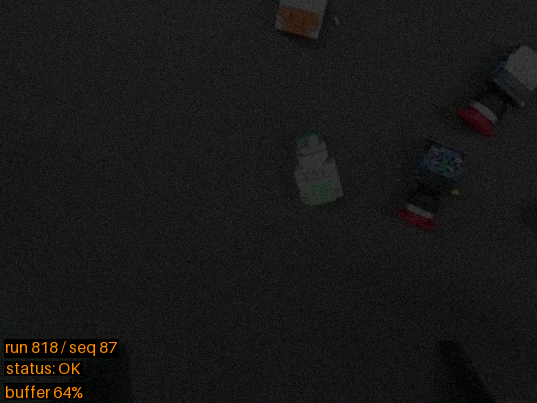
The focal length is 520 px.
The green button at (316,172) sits 12.0 inches from the gripper's fingertips.
